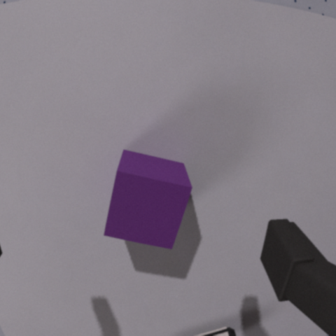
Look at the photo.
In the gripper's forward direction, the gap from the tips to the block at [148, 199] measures three centimetres.
